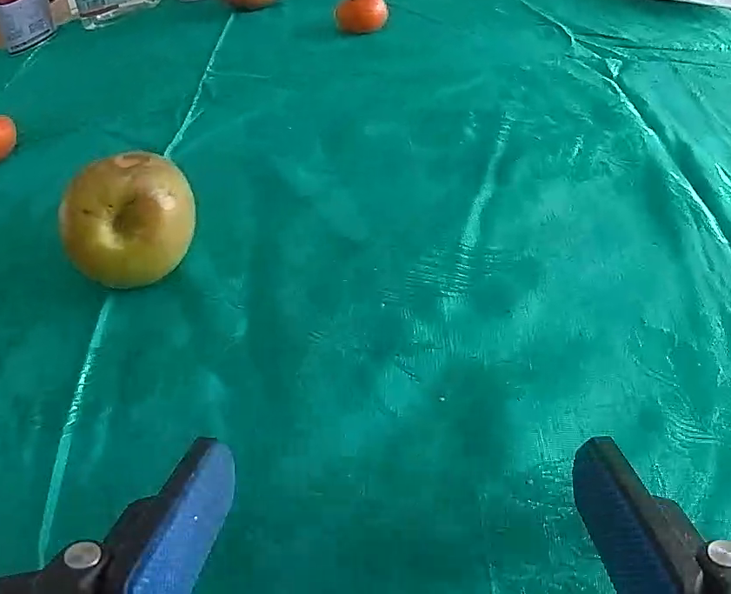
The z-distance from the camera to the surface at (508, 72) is 27.5 centimetres.
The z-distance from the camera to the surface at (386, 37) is 32.1 centimetres.
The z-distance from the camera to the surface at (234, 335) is 16.6 centimetres.
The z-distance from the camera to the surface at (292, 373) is 15.4 centimetres.
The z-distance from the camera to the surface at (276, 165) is 22.7 centimetres.
